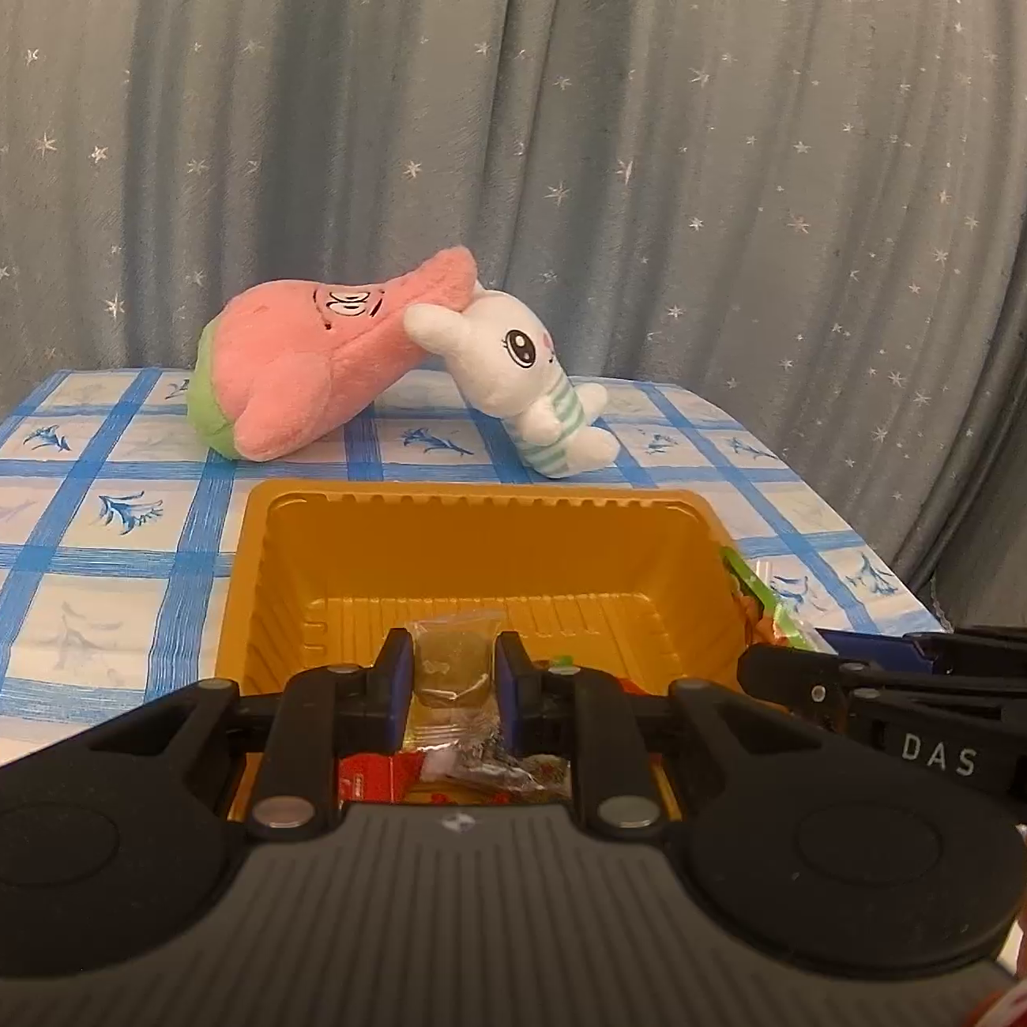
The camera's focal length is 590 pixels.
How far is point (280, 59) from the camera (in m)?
0.47
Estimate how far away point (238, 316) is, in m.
0.41
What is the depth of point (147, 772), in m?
0.06
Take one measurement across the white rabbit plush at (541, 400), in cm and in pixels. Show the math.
Physical span: about 16.0 cm
Opposite edges: (457, 312), (604, 466)
Span in the image = sqrt((604 - 457)^2 + (466 - 312)^2) = 213 px
